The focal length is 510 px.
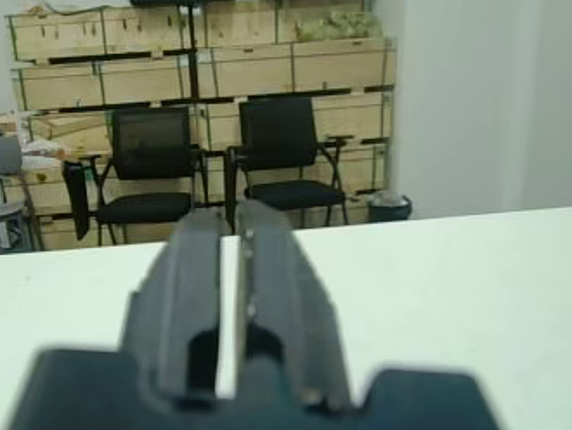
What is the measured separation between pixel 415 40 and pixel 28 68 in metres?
2.130

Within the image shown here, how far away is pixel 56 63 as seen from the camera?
2.938 meters

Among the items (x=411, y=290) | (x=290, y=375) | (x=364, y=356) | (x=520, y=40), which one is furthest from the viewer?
(x=520, y=40)

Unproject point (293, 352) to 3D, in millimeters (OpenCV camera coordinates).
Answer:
(1, 20, 74)

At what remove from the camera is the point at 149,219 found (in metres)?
2.542

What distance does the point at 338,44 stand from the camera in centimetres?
289.7

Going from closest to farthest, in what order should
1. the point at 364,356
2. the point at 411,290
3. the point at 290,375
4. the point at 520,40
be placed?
1. the point at 290,375
2. the point at 364,356
3. the point at 411,290
4. the point at 520,40

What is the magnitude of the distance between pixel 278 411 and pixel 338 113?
9.772ft

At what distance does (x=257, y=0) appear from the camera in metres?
3.009

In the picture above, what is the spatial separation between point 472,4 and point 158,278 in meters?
2.932

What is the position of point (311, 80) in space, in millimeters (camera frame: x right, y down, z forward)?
(130, -734, 2938)

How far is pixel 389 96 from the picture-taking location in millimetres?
2944

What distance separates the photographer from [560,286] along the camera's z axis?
491 millimetres

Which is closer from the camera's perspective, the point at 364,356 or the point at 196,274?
the point at 196,274

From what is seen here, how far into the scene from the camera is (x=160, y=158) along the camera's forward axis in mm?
2770

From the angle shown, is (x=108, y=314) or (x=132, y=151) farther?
(x=132, y=151)

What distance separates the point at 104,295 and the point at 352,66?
2612 millimetres

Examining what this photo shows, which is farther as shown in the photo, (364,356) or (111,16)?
(111,16)

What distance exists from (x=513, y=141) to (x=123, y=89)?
213.2cm

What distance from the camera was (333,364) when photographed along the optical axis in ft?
0.242

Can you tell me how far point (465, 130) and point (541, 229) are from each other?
7.546ft

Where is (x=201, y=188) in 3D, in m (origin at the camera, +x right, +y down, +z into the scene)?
(-0.492, -0.157, 2.978)

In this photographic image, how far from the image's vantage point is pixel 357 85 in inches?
114.81
